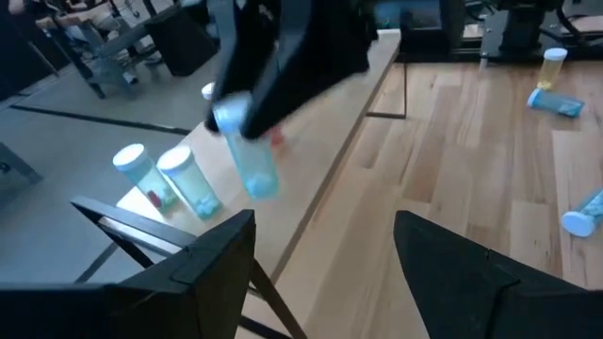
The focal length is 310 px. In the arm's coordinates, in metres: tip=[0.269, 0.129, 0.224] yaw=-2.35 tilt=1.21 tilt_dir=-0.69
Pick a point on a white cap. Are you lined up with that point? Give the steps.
White cap: at (577, 221)
Going straight down, the gripper lands: below the image
Offset right in the image ≈ 0.225 m
Offset up in the image ≈ 0.129 m
Image right, in the arm's axes = (cos(yaw), sin(yaw)) = (cos(-2.35), sin(-2.35)) = (-0.703, -0.711)
Image up, in the arm's axes = (-sin(yaw), cos(yaw)) = (0.711, -0.703)
Move = offset right · image right + offset up · image up = 0.225 · (-0.703, -0.711) + 0.129 · (0.711, -0.703) = (-0.066, -0.251) m
Goal = tip + move = (0.269, 0.129) + (-0.066, -0.251) = (0.203, -0.122) m
Length of the move = √((-0.066)² + (-0.251)²) = 0.260 m
Lined up (within 0.02 m)? 0.260 ≥ 0.02, so no
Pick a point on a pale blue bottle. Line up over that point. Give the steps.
Pale blue bottle: at (252, 153)
Going straight down, the gripper lands: below the image
Offset right in the image ≈ -0.044 m
Offset up in the image ≈ 0.070 m
Image right, in the arm's axes = (cos(yaw), sin(yaw)) = (cos(-2.35), sin(-2.35)) = (-0.703, -0.711)
Image up, in the arm's axes = (-sin(yaw), cos(yaw)) = (0.711, -0.703)
Move = offset right · image right + offset up · image up = -0.044 · (-0.703, -0.711) + 0.070 · (0.711, -0.703) = (0.081, -0.018) m
Goal = tip + move = (0.269, 0.129) + (0.081, -0.018) = (0.350, 0.111) m
Length of the move = √(0.081² + (-0.018)²) = 0.083 m
Lined up to begin with (within 0.02 m)? 0.083 ≥ 0.02, so no
